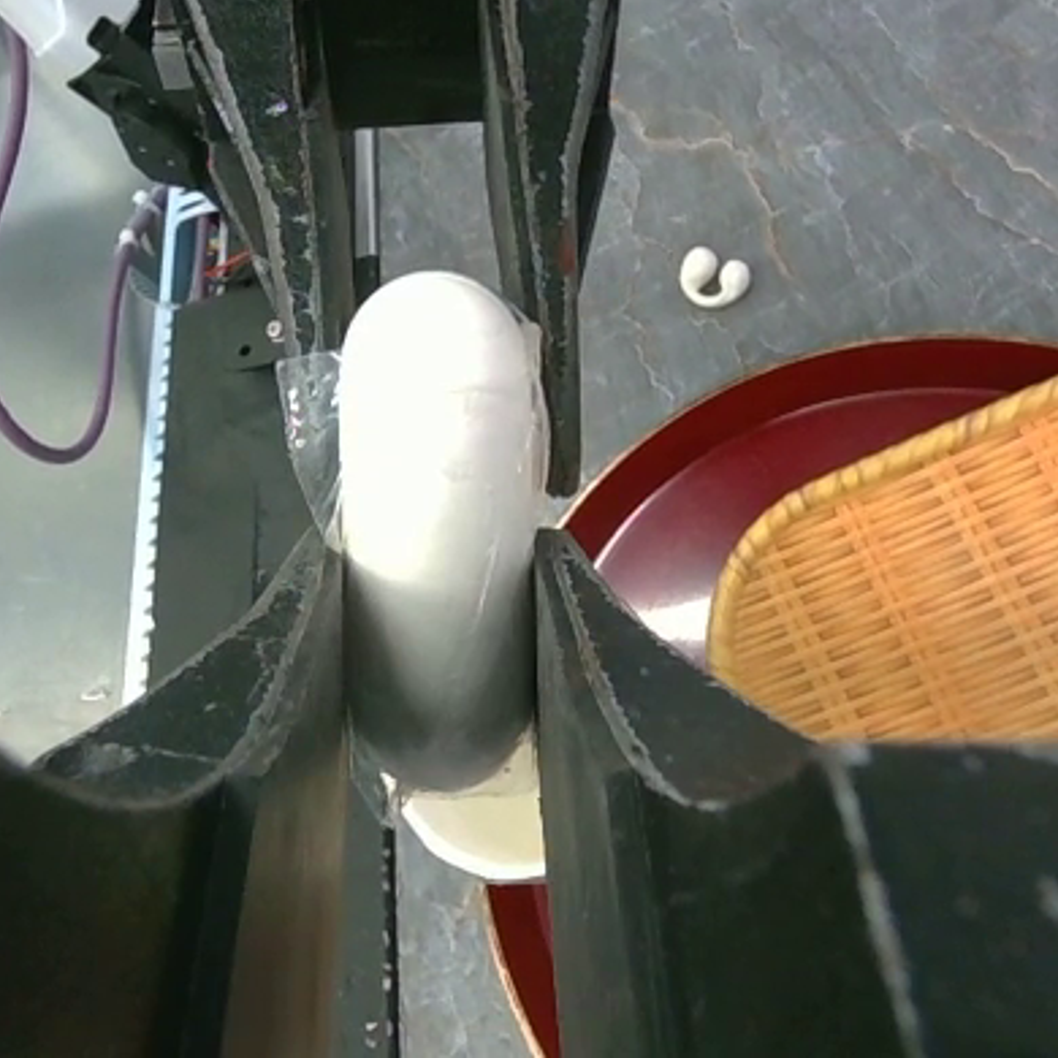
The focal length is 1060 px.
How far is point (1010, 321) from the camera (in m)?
0.390
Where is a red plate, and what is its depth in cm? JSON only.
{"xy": [674, 503], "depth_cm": 40.5}
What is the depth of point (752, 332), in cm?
42.8
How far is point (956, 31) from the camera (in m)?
0.448
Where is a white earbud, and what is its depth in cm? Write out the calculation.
Location: (698, 272)
Opposite edges: (682, 268), (745, 294)
Size in the image = sqrt((745 - 682)**2 + (294 - 268)**2) = 68 px
Physical size ~ 2.7 cm
Depth = focal length * physical size / size in the image = 1060 * 2.7 / 68 = 42.1 cm
